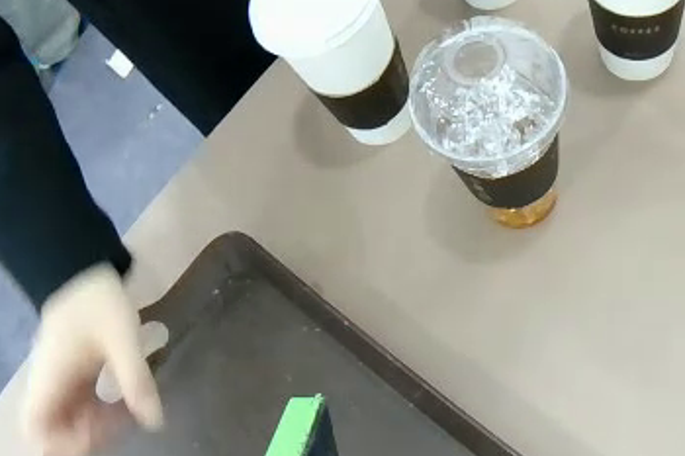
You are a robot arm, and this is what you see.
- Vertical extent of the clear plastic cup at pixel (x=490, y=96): 16.8 cm
